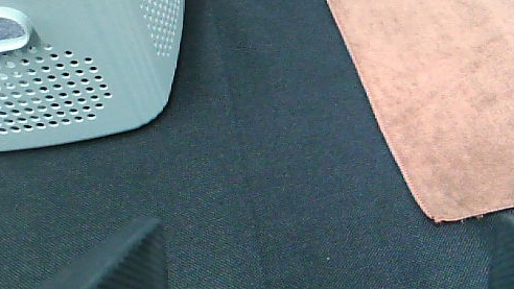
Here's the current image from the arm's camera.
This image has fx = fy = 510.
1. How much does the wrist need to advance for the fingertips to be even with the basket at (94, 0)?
about 0.249 m
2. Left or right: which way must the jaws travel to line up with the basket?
left
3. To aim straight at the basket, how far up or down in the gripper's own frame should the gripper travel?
up by 0.024 m
